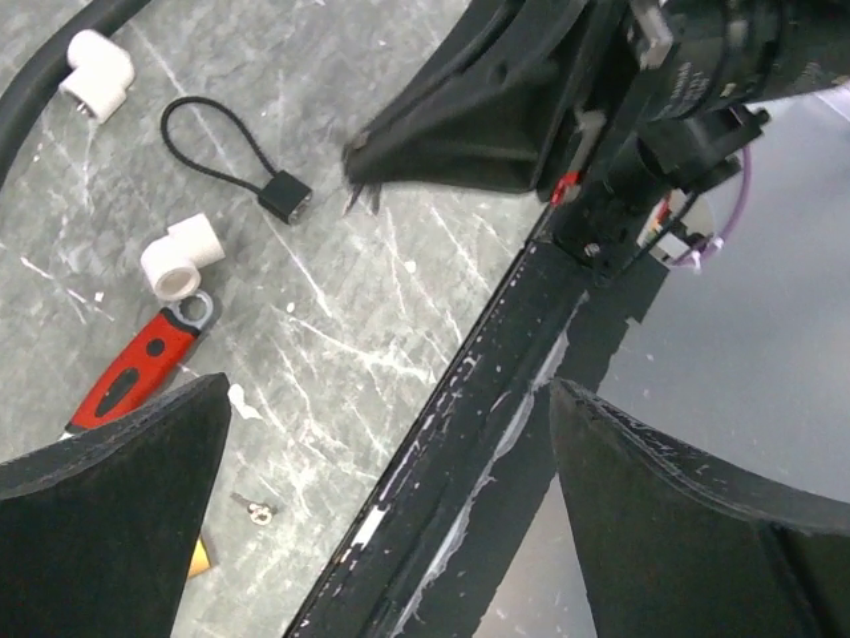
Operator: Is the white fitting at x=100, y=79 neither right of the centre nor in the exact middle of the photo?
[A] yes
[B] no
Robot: A
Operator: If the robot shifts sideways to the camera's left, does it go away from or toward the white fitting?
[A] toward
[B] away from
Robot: A
